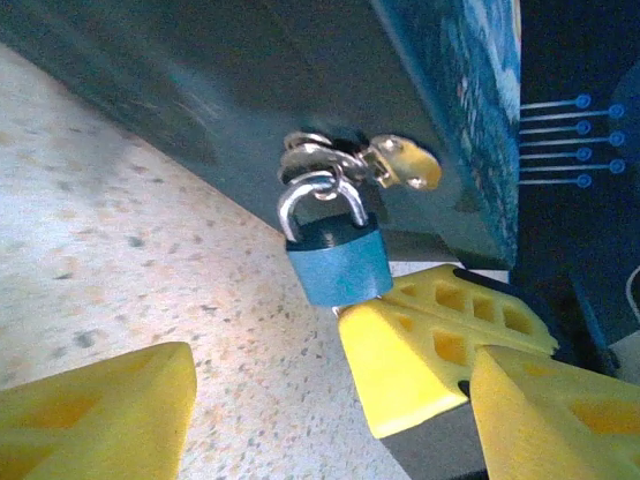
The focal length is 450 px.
For a straight-on approach to the padlock, shift the end effector 0.1 centimetres to the right and 0.9 centimetres up.
Counting only the direction the gripper points, the padlock is ahead of the jaw tips by 2.7 centimetres.
